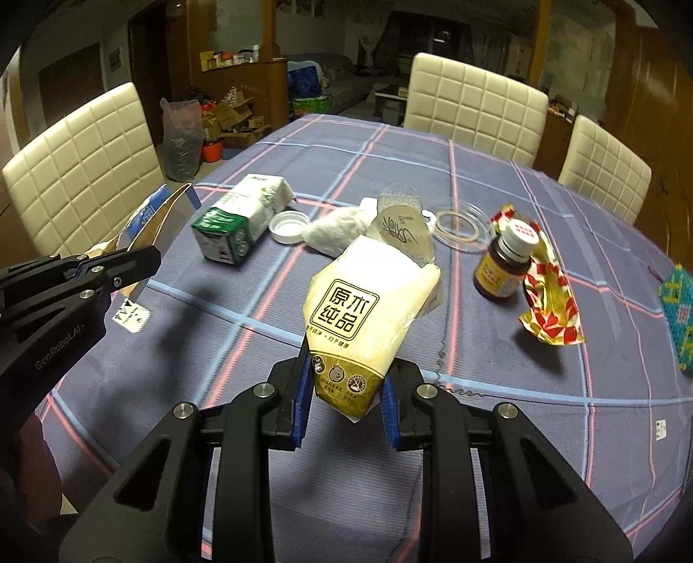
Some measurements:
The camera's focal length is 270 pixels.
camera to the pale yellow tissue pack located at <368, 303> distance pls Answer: ~10.5 centimeters.
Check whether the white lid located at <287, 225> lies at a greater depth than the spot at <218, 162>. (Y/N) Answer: N.
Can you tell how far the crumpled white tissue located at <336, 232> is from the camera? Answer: ~22.6 centimeters.
